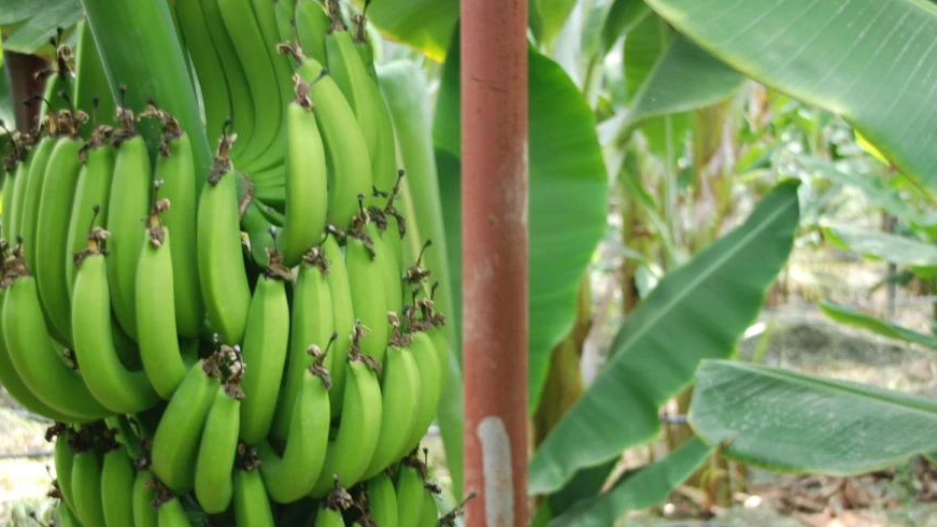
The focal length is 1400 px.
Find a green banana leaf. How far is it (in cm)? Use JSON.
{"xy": [545, 199], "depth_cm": 211.6}
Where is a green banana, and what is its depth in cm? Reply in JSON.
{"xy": [181, 223], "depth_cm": 141.0}
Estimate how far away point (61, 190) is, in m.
1.414
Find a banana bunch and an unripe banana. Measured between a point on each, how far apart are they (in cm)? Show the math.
Banana bunch: pixel (230, 357), depth ≈ 139.3 cm
Unripe banana: pixel (55, 236), depth ≈ 141.7 cm
Offset across the image ≈ 22.0 cm
Depth offset = 141.7 - 139.3 = 2.4 cm
Straight-line distance = sqrt(offset across the image^2 + depth offset^2) = sqrt(22.0^2 + 2.4^2) = 22.1 cm
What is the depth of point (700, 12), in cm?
147.2
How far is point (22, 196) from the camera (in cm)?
144.7
